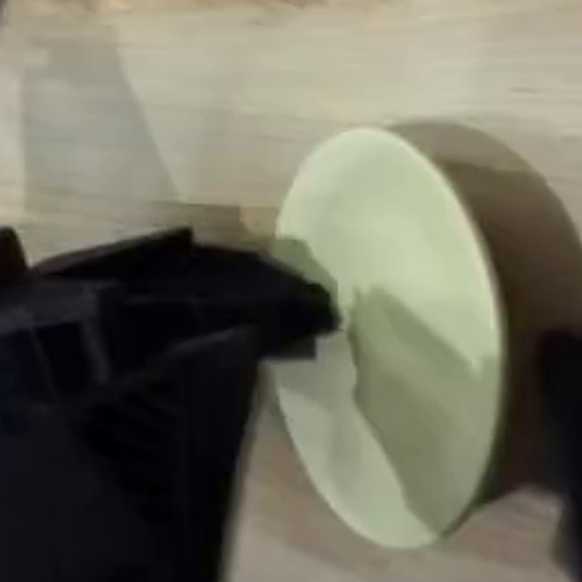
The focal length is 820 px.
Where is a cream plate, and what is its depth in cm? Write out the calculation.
Pixel: (390, 404)
Opposite edges: (388, 133), (388, 545)
Apparent span = 545 - 133 = 412 px
Real span ≈ 11.2 cm
Depth = focal length · real span / apparent span = 820 · 11.2 / 412 = 22.3 cm
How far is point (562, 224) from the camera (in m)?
0.210
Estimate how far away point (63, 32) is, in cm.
33.4
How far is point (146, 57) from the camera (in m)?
0.304
